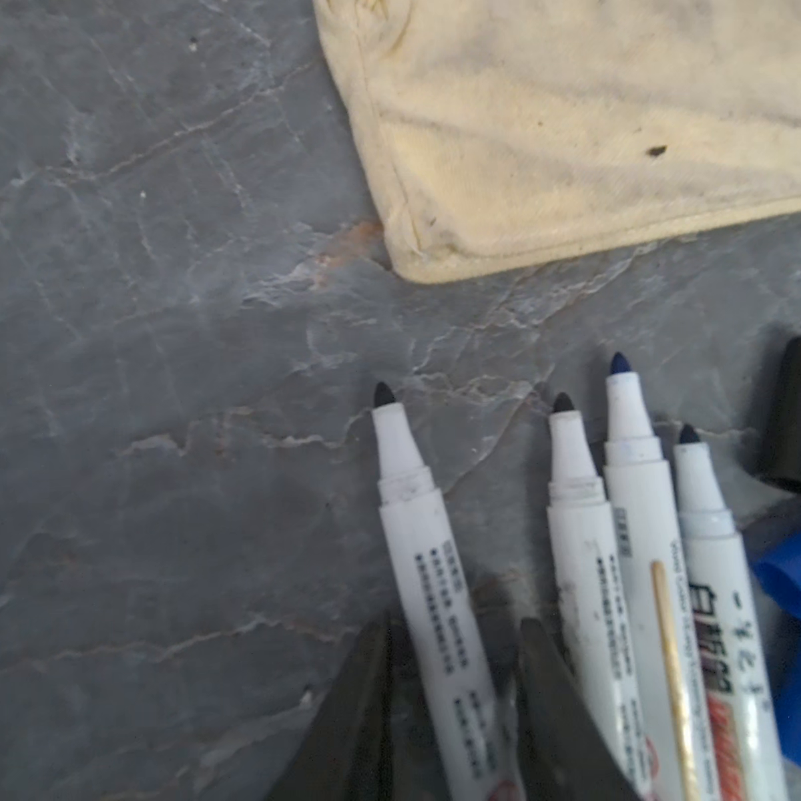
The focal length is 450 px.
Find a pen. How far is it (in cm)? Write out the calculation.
Pixel: (583, 541)
Endpoints: (559, 601), (623, 592)
Apparent size = sqrt((623 - 559)^2 + (601 - 592)^2) = 65 px
True size: about 1.3 cm
Distance from the camera = focal length * true size / apparent size = 450 * 1.3 / 65 = 9.0 cm
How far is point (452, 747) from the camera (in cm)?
9.1
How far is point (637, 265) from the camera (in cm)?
11.6
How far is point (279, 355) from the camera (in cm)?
10.6
